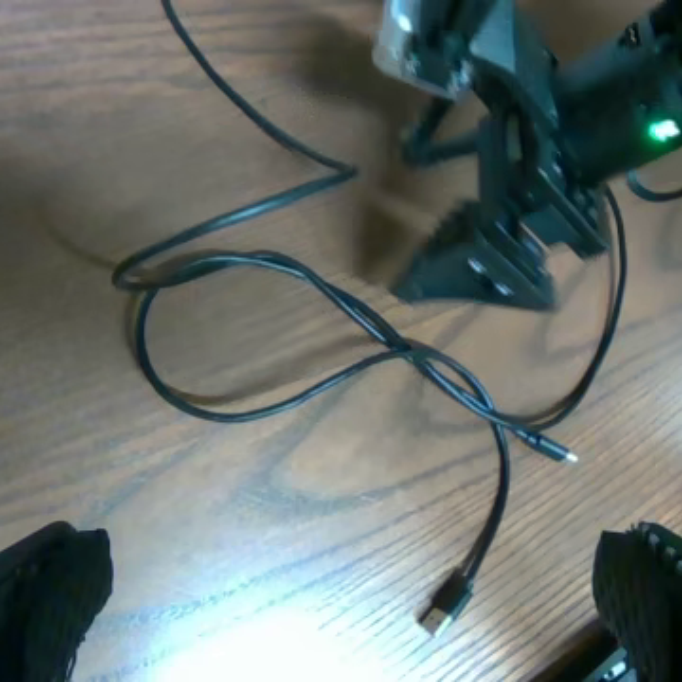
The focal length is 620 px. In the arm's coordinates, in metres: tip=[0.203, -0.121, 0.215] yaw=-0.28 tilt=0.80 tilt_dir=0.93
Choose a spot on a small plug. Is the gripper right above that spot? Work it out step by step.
Small plug: at (451, 597)
Spot straight below the gripper: (197, 528)
Error right in the picture ≈ 0.136 m
Error up in the picture ≈ -0.036 m
Picture right, in the arm's axes = (cos(yaw), sin(yaw)) = (cos(-0.28), sin(-0.28)) = (0.961, -0.276)
Picture up, in the arm's axes = (-sin(yaw), cos(yaw)) = (0.276, 0.961)
Move = error right × picture right + error up × picture up = 0.136 × (0.961, -0.276) + (-0.036) × (0.276, 0.961) = (0.121, -0.072) m
Target = tip + move = (0.203, -0.121) + (0.121, -0.072) = (0.324, -0.193) m
Length of the move = √(0.121² + (-0.072)²) = 0.141 m
Lined up (within 0.02 m)? 0.141 ≥ 0.02, so no
